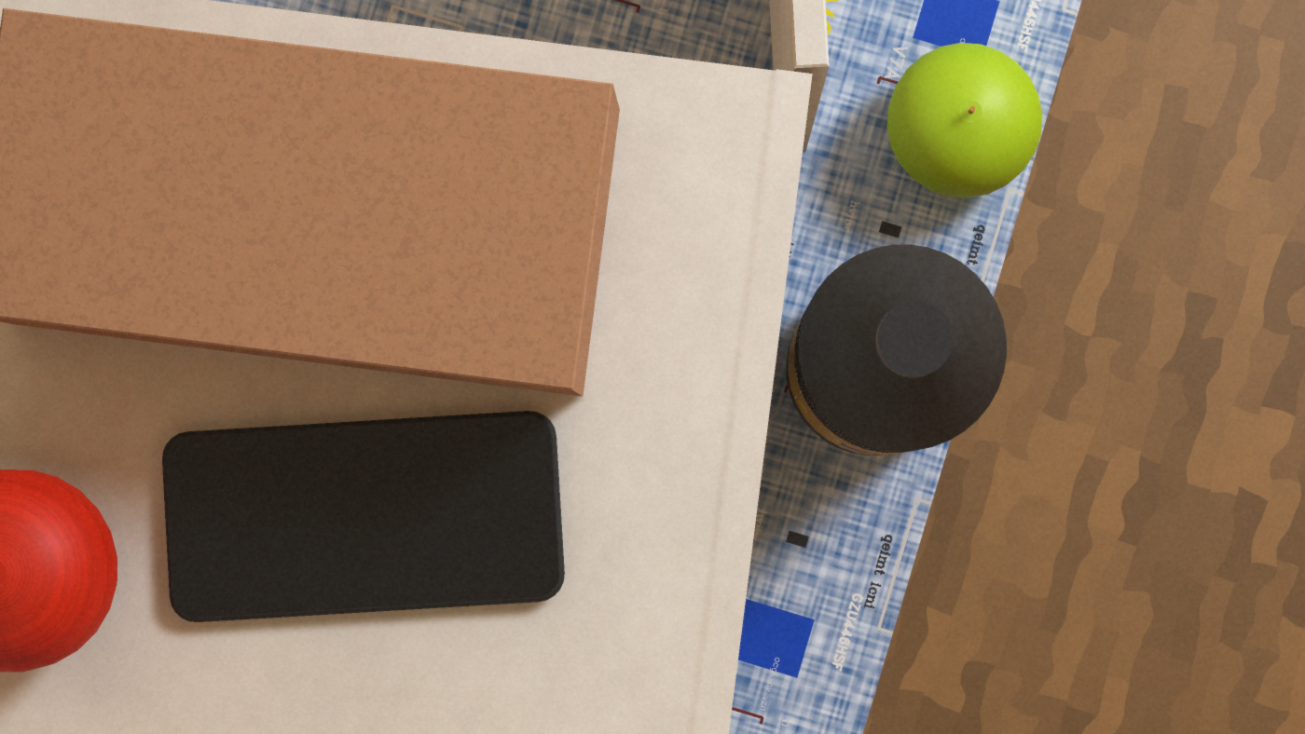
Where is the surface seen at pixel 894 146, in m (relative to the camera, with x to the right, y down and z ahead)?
(0.119, -0.108, 1.418)

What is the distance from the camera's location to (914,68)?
55.51 inches

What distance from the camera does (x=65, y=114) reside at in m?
1.080

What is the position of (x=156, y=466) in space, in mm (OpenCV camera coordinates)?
(-198, 40, 1153)

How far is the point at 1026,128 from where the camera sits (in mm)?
1399

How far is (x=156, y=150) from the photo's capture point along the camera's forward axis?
1.079m

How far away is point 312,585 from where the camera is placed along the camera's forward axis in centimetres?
114.1

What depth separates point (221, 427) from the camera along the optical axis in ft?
3.782

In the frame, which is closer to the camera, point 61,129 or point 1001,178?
point 61,129

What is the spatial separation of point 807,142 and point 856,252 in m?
0.072

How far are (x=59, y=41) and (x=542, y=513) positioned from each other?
26.1 cm

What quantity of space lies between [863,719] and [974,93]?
0.318m

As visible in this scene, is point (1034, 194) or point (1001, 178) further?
point (1034, 194)

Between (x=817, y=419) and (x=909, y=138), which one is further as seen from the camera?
(x=909, y=138)

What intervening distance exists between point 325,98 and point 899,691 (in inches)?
48.01

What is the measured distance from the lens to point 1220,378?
7.247 feet

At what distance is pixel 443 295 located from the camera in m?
1.075
